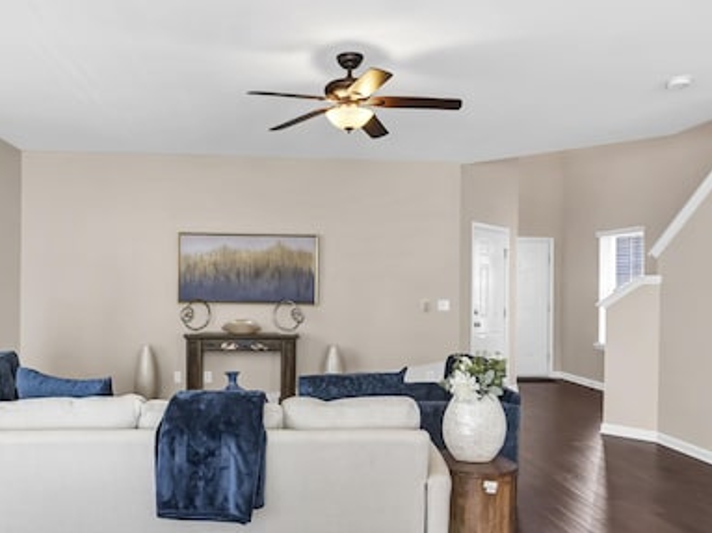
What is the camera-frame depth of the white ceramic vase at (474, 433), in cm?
288.9
